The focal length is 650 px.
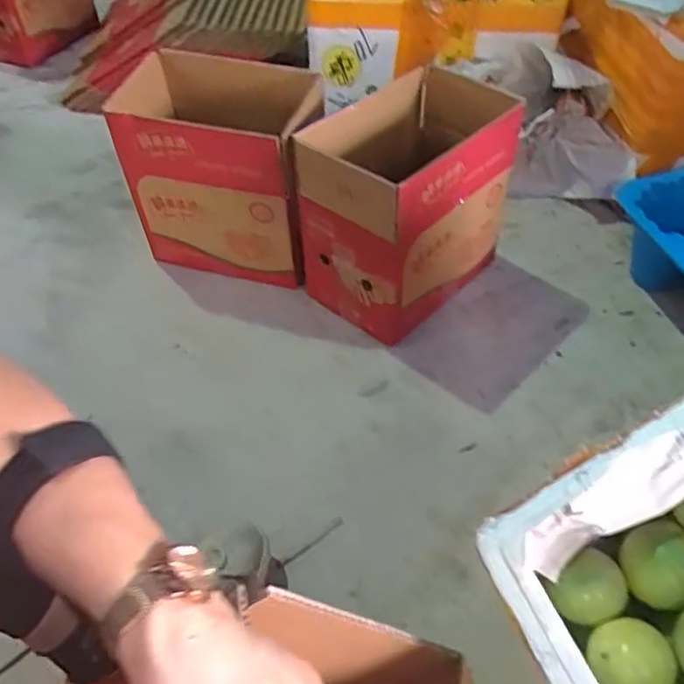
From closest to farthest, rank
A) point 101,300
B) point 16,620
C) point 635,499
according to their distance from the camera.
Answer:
point 635,499 < point 16,620 < point 101,300

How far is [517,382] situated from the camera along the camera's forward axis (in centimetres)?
90.8

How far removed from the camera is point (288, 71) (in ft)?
2.996

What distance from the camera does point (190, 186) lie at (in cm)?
91.2

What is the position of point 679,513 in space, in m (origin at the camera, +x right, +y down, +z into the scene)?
(0.254, 0.129, 0.487)

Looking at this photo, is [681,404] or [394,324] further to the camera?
[394,324]

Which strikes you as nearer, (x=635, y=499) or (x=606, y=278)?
(x=635, y=499)

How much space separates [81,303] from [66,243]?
4.72 inches

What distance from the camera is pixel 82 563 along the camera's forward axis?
0.272m

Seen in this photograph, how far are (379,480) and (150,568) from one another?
57.5 centimetres

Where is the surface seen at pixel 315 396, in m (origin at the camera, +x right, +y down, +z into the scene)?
(-0.037, 0.076, 0.895)

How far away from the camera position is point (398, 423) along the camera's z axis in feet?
2.857

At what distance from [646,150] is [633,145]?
28 mm

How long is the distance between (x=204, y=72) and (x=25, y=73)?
81.0 centimetres

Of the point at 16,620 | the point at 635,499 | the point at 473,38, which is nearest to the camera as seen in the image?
the point at 635,499

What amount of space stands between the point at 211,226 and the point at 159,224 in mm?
95

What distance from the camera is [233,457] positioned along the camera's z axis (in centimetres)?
86.1

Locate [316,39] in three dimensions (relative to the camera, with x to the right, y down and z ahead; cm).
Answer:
(-4.4, -51.6, 110.7)

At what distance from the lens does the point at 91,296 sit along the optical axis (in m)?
1.028

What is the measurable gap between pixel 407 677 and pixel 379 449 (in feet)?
1.143

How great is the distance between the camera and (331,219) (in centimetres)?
83.2

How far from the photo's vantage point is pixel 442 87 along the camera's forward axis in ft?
3.140

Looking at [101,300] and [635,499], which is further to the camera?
[101,300]
